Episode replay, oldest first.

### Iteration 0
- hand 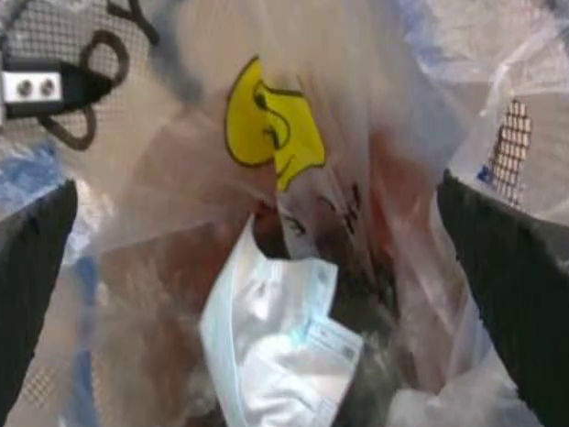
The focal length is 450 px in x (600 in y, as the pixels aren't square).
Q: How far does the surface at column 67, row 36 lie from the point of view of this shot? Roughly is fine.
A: 8 inches
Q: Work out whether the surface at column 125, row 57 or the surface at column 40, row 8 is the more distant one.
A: The surface at column 125, row 57
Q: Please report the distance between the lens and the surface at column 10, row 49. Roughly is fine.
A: 8 inches

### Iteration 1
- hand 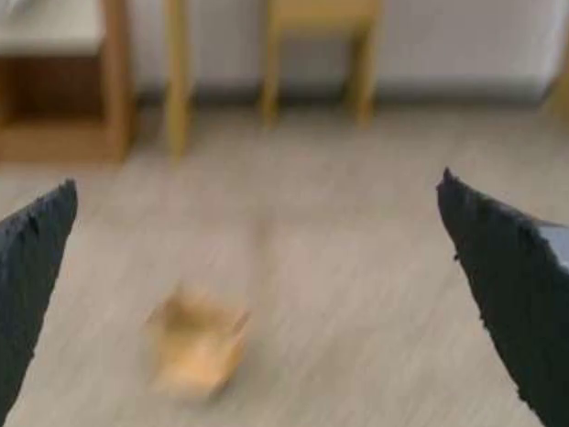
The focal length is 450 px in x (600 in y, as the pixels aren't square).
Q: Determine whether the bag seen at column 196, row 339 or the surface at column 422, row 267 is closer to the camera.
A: The bag seen at column 196, row 339
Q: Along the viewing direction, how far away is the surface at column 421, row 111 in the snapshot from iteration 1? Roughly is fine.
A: 66 inches
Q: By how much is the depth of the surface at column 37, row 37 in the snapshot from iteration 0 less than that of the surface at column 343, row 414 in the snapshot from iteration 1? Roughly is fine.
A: 19 inches
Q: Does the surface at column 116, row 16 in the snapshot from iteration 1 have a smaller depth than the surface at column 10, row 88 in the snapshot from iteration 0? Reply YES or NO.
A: NO
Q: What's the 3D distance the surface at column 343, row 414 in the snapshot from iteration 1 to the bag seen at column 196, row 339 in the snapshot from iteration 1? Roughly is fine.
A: 9 inches
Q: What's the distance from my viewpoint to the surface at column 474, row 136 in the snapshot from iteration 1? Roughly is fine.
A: 60 inches
